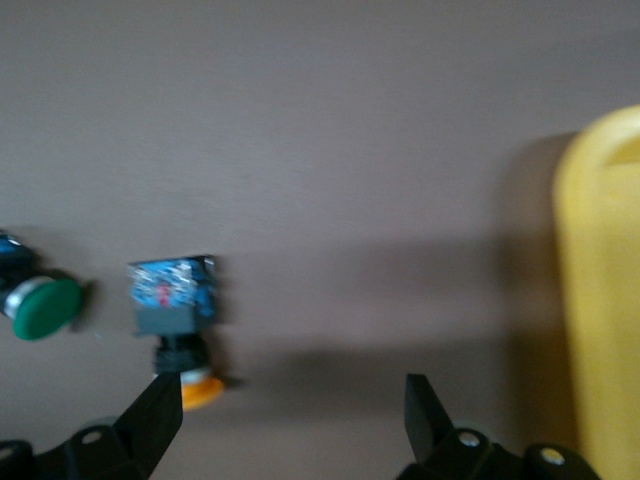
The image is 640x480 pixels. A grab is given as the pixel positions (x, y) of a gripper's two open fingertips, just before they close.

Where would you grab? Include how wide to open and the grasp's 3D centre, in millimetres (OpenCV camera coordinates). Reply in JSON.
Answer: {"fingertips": [[134, 318], [240, 313]], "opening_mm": 66, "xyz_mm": [-79, 43, 223]}

